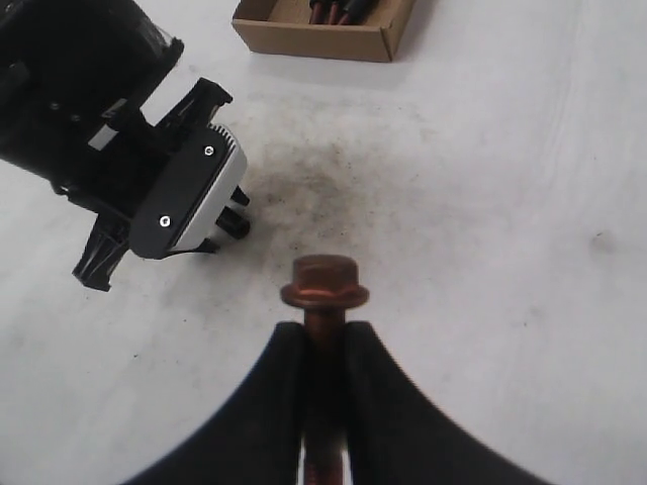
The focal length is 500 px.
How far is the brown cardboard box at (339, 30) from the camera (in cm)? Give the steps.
Real size ≈ 15.6 cm
Edge pixels: (237, 30), (403, 30)
Size in pixels = 403 − 237 = 166 px
Depth = focal length × real size ÷ size in pixels = 500 × 15.6 ÷ 166 = 47.0 cm
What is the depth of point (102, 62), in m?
0.241
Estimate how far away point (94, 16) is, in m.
0.228
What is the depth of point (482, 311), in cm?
32.8
